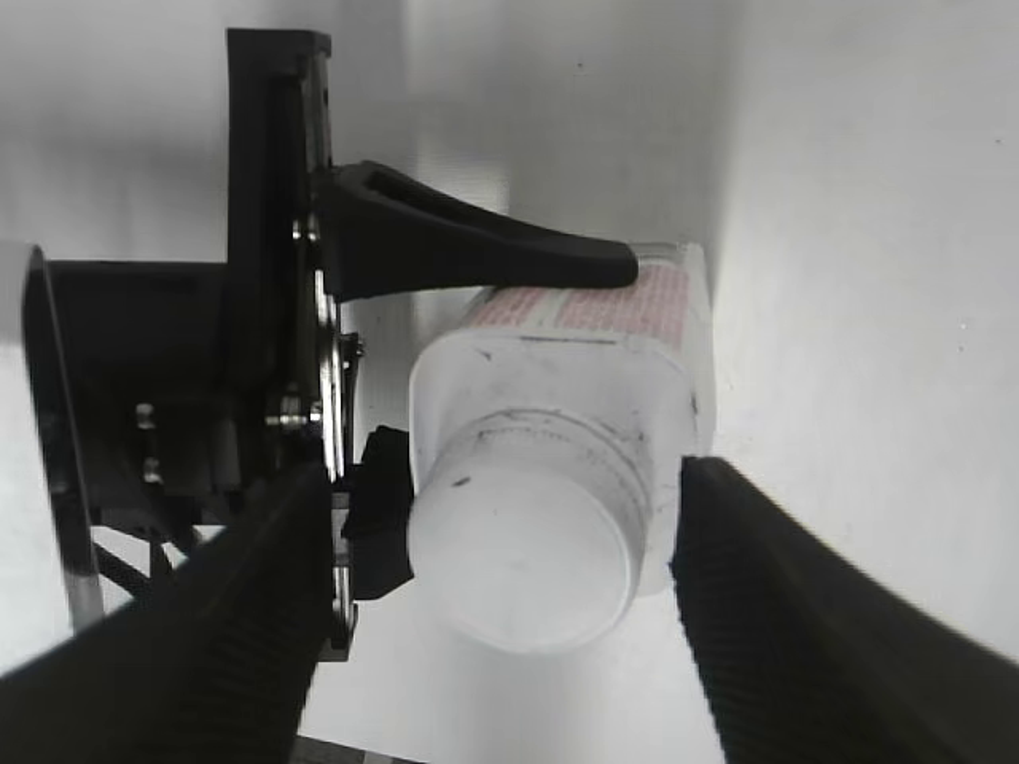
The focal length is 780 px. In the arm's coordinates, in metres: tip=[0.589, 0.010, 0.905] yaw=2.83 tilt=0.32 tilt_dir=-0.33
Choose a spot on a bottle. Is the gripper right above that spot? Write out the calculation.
Bottle: pixel (561, 409)
Spot straight below the gripper: (508, 511)
Gap right in the image ≈ 0.004 m
Gap up in the image ≈ 0.008 m
Image right, in the arm's axes = (cos(yaw), sin(yaw)) = (cos(2.83), sin(2.83)) = (-0.952, 0.307)
Image up, in the arm's axes = (-sin(yaw), cos(yaw)) = (-0.307, -0.952)
Move = gap right * image right + gap up * image up = 0.004 * (-0.952, 0.307) + 0.008 * (-0.307, -0.952) = (-0.006, -0.006) m
New position = tip + move = (0.589, 0.010) + (-0.006, -0.006) = (0.583, 0.004) m
Distance to move = sqrt((-0.006)^2 + (-0.006)^2) = 0.008 m
Lined up (within 0.02 m)? 0.008 < 0.02, so yes
